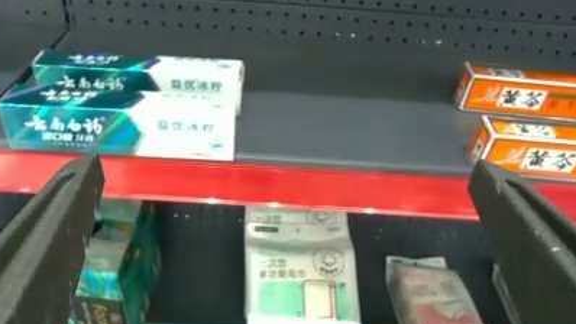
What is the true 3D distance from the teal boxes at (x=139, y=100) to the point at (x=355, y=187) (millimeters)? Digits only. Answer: 211
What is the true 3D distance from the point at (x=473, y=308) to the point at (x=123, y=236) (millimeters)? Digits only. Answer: 570
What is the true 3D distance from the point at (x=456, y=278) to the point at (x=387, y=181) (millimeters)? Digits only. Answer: 477
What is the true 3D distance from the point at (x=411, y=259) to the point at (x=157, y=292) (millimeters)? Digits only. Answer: 470
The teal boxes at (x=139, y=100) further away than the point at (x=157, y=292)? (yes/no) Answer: No
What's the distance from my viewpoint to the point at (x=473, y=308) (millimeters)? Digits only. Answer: 785
